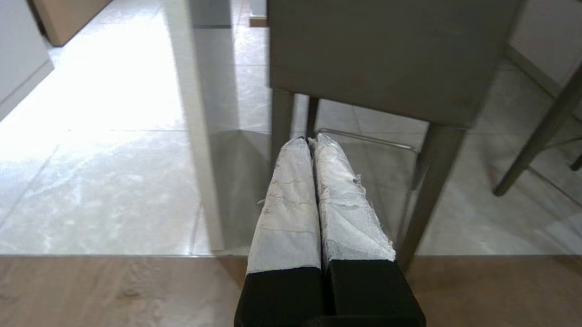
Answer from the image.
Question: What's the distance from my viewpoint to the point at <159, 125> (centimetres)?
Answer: ~144.0 cm

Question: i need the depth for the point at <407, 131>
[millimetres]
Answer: ~1479 mm

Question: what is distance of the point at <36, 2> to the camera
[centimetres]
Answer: ~181.9 cm

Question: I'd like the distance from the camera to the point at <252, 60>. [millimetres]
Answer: ~1901 mm

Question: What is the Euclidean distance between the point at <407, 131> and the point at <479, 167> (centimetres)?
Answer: ~30.3 cm

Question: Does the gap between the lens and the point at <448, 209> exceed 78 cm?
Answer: yes

